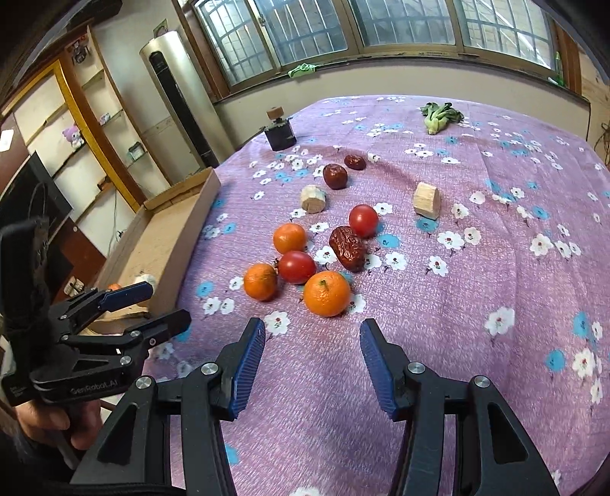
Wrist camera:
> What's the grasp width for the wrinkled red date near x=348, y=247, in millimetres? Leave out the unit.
25
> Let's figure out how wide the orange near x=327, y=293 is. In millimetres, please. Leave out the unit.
36
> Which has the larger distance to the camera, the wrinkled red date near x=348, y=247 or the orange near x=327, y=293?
wrinkled red date
